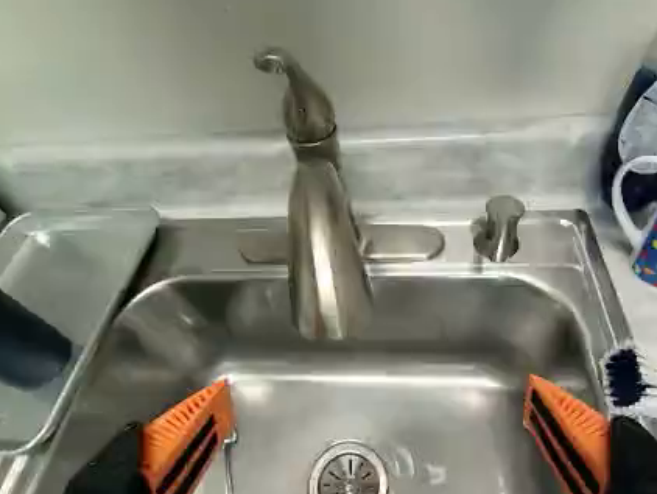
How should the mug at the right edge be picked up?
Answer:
Grasp it by its handle.
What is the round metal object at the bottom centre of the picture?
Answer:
It is the drain of the sink.
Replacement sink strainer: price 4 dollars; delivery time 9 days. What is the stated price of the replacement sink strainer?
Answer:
4 dollars.
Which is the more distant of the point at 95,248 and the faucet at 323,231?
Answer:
The point at 95,248
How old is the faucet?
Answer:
The age of the faucet cannot be determined from the photo.
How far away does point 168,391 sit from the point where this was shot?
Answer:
Approximately 21.1 inches
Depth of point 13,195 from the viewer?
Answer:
Approximately 24.0 inches
